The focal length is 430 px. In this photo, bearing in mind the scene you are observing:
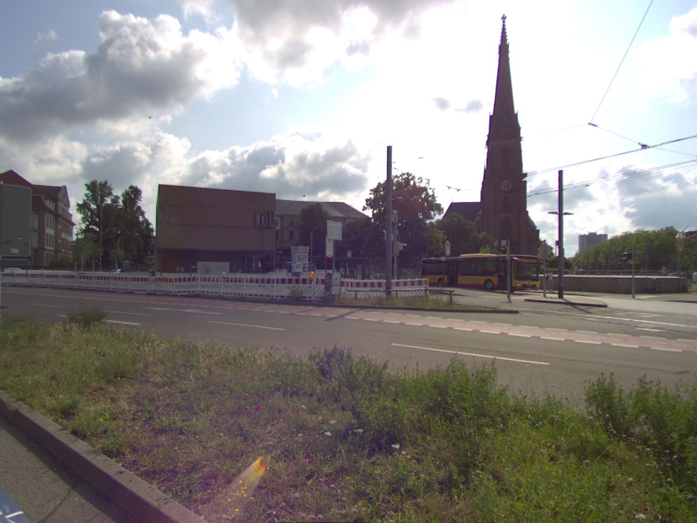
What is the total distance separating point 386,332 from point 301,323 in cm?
265

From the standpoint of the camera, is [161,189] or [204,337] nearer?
[204,337]

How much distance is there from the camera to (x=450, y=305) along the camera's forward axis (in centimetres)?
1755

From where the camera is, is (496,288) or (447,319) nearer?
(447,319)

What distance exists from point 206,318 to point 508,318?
9.66m

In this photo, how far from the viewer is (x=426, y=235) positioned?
80244 millimetres

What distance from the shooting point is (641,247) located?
103 feet

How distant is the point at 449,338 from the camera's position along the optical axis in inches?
396

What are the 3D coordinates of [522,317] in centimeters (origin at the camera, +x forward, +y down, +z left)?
(1485, 183, -575)

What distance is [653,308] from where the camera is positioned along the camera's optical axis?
20.4m

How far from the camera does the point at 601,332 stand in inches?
456

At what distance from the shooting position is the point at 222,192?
109ft

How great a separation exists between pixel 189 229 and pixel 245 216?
439 cm

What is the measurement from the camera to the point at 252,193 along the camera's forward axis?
3425 cm

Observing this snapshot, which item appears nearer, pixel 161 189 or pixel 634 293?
pixel 161 189

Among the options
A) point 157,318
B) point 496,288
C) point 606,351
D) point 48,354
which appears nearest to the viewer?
point 48,354

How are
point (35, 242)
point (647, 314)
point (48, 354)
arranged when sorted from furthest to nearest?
point (647, 314) > point (35, 242) > point (48, 354)

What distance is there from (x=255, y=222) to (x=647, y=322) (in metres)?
26.6

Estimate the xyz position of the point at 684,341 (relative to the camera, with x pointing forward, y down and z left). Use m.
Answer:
(10.35, 1.75, -7.60)

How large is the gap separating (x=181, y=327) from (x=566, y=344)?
921cm

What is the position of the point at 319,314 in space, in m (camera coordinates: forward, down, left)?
(14.63, 1.74, 0.98)

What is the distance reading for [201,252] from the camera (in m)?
33.4

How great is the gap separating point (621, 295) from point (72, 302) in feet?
118
